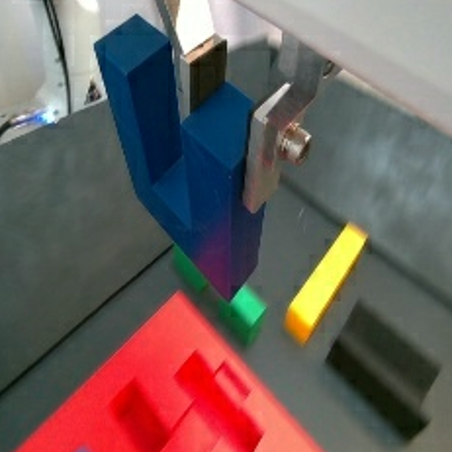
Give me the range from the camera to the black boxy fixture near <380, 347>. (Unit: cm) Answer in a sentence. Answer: Measured from the camera, the black boxy fixture near <380, 347> is 44.0 cm away.
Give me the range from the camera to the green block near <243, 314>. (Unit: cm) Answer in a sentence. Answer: Measured from the camera, the green block near <243, 314> is 41.8 cm away.
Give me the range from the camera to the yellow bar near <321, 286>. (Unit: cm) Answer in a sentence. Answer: Measured from the camera, the yellow bar near <321, 286> is 46.7 cm away.
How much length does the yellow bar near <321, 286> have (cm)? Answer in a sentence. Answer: In real life, the yellow bar near <321, 286> is about 20.8 cm long.
